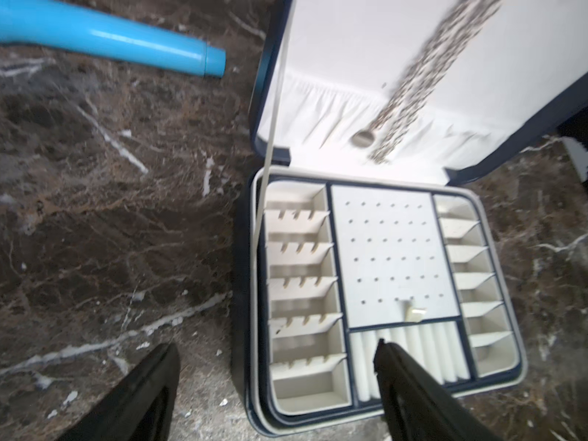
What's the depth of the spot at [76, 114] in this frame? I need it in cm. 20.5
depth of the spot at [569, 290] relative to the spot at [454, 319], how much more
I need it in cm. 18.7
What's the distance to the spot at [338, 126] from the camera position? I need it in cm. 18.7
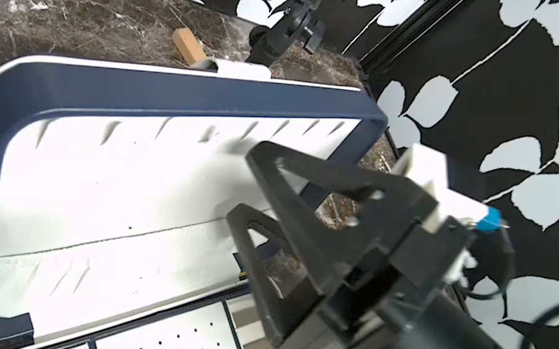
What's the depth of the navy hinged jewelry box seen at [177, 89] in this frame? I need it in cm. 17.3
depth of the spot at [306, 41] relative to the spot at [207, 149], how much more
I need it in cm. 15.0
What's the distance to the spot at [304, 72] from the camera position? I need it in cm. 73.0
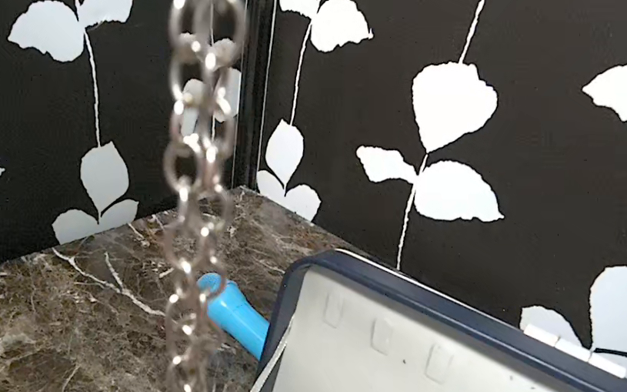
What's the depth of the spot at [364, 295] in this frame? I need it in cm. 26.5
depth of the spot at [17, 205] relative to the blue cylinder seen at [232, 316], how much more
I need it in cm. 8.7
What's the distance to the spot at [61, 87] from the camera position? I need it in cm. 60.4
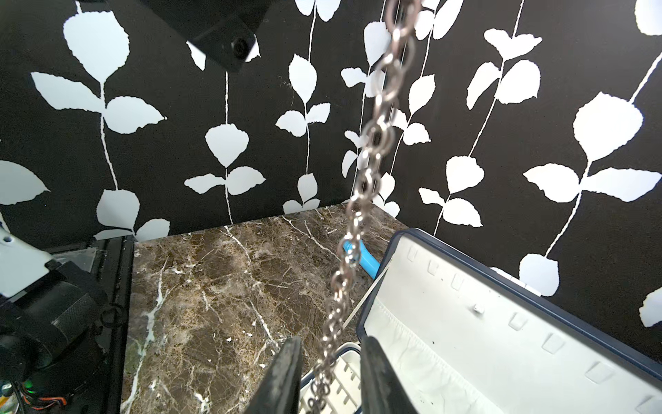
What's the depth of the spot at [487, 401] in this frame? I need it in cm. 23.1
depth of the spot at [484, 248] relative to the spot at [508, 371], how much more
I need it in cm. 37.2
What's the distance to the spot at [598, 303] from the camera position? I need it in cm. 43.4
